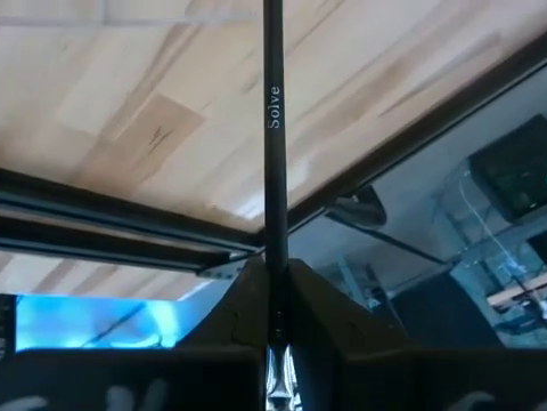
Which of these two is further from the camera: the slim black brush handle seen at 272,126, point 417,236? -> point 417,236
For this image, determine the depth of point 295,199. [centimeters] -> about 40.0 centimeters
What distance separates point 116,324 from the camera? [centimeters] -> about 277.1 centimeters
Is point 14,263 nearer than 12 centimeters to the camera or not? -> no
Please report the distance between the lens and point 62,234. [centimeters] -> about 28.7 centimeters
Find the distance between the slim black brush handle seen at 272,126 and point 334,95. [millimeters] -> about 201 millimeters
